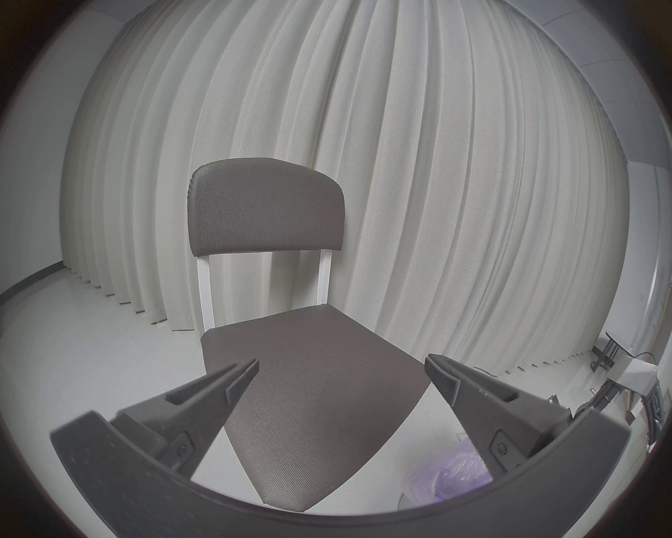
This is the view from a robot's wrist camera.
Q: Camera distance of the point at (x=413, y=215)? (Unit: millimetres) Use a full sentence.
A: The point at (x=413, y=215) appears at a camera distance of 607 mm.
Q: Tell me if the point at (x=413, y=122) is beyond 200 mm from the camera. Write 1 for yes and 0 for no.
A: 1
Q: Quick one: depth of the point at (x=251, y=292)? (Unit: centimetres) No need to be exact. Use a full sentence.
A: In this image, the depth of the point at (x=251, y=292) is roughly 70 cm.
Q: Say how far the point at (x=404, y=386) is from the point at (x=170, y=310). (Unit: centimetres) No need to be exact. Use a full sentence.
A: The direct distance between the point at (x=404, y=386) and the point at (x=170, y=310) works out to 108 cm.
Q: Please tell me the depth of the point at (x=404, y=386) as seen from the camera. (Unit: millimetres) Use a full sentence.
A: Along the camera's viewing axis, the point at (x=404, y=386) is 303 mm out.
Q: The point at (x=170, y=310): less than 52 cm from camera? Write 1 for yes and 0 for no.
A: 0
